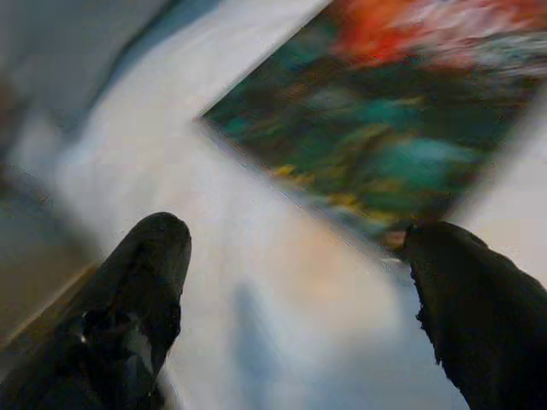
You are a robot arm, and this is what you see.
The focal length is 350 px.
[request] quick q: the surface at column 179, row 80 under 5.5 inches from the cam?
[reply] nope
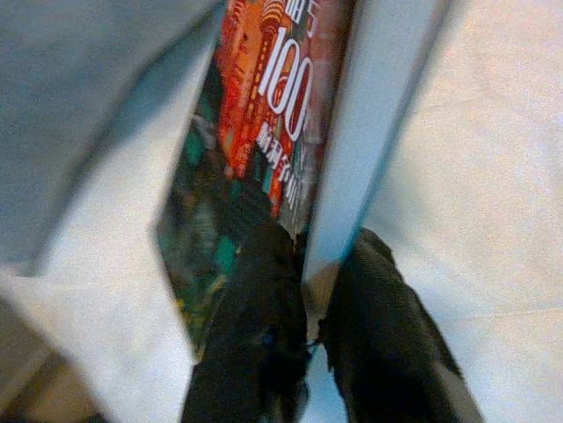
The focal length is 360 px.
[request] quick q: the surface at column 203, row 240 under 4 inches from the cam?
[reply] nope
